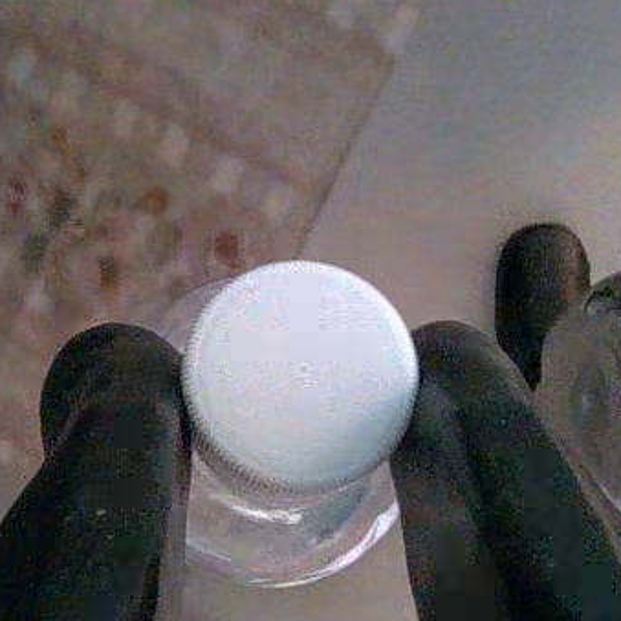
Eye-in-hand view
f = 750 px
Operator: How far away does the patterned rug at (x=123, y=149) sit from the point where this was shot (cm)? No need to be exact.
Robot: Approximately 66 cm
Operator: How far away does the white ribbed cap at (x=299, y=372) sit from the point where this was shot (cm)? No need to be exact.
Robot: Approximately 9 cm
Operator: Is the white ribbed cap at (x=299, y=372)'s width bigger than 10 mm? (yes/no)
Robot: Yes
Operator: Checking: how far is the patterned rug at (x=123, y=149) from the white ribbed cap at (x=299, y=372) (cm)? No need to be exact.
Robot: Approximately 60 cm
